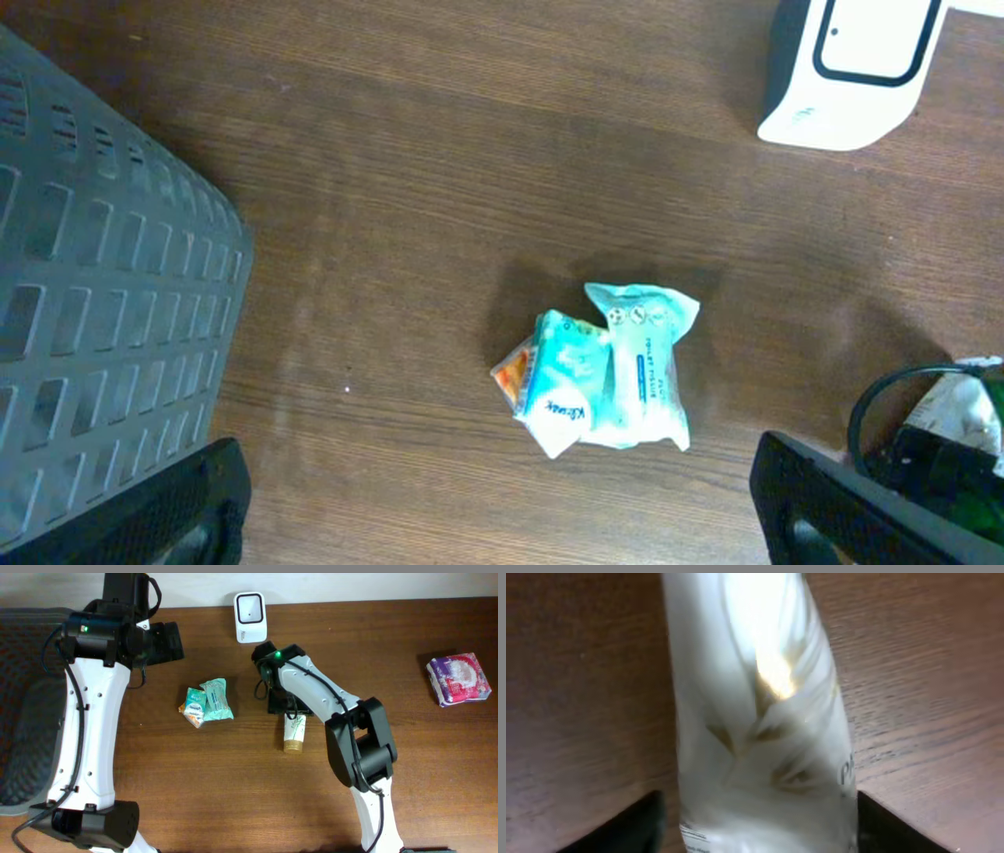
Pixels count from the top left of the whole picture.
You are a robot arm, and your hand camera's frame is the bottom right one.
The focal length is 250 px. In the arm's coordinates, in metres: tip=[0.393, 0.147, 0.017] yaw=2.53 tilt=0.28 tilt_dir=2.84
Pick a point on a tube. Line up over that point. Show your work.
Tube: pixel (763, 713)
Where the gripper would land: (752, 804)
Error right in the picture ≈ 0.002 m
Error up in the picture ≈ 0.037 m
Picture right, in the arm's axes = (cos(yaw), sin(yaw)) = (cos(2.53), sin(2.53)) = (-0.819, 0.574)
Picture up, in the arm's axes = (-sin(yaw), cos(yaw)) = (-0.574, -0.819)
Move = error right * picture right + error up * picture up = 0.002 * (-0.819, 0.574) + 0.037 * (-0.574, -0.819) = (-0.023, -0.029) m
New position = tip + move = (0.393, 0.147) + (-0.023, -0.029) = (0.370, 0.118) m
Distance to move = sqrt((-0.023)^2 + (-0.029)^2) = 0.037 m
Already lined up (within 0.02 m)? 0.037 >= 0.02, so no
